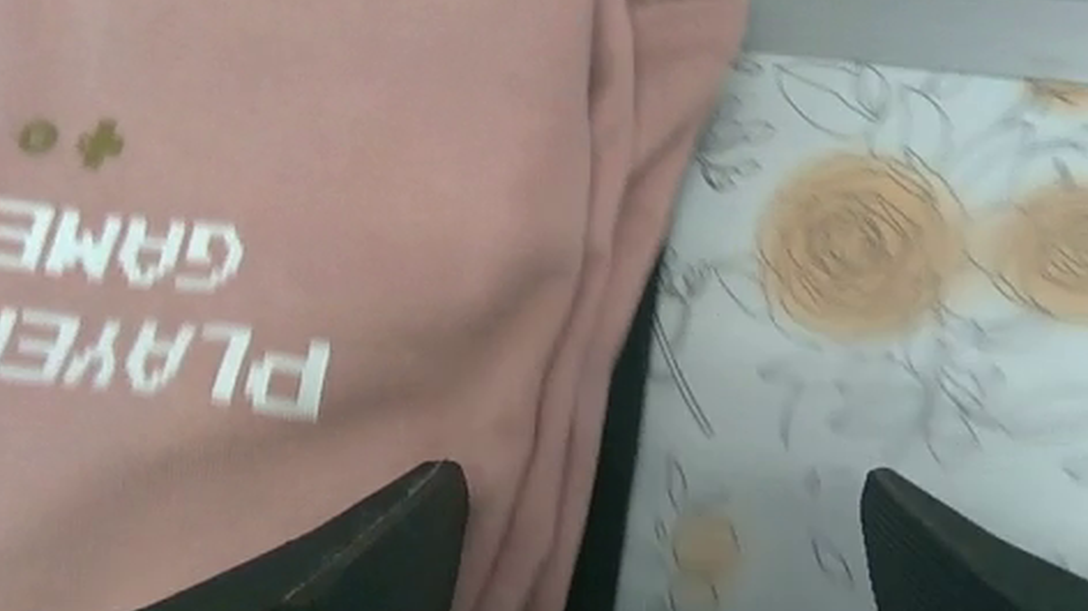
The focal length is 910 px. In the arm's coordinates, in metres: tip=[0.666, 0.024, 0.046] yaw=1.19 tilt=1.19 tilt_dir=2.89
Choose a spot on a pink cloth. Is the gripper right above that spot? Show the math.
Pink cloth: at (326, 102)
Spot straight below the gripper: (698, 510)
Gap right in the image ~ -0.053 m
Gap up in the image ~ 0.065 m
Image right, in the arm's axes = (cos(yaw), sin(yaw)) = (cos(1.19), sin(1.19)) = (0.372, 0.928)
Image up, in the arm's axes = (-sin(yaw), cos(yaw)) = (-0.928, 0.372)
Move = gap right * image right + gap up * image up = -0.053 * (0.372, 0.928) + 0.065 * (-0.928, 0.372) = (-0.080, -0.025) m
Target = tip + move = (0.666, 0.024) + (-0.080, -0.025) = (0.586, -0.001) m
Distance to move = sqrt((-0.080)**2 + (-0.025)**2) = 0.084 m
Lined up (within 0.02 m)? 0.084 >= 0.02, so no
